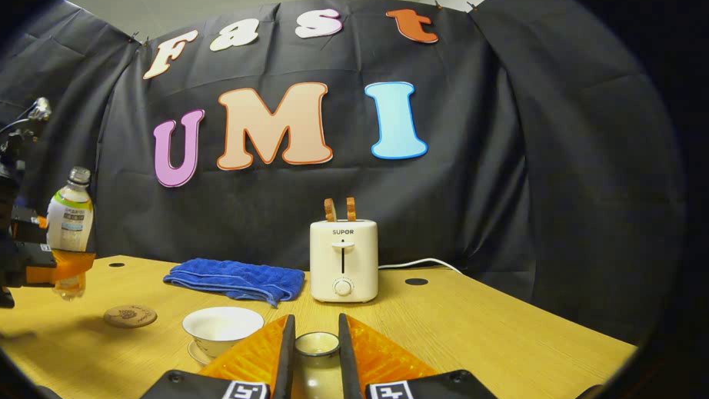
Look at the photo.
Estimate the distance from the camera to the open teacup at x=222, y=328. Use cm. 21.2
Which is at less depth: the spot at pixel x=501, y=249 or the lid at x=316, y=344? lid at x=316, y=344
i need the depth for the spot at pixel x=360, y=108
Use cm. 76.3
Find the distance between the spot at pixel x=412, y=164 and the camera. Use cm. 74.1
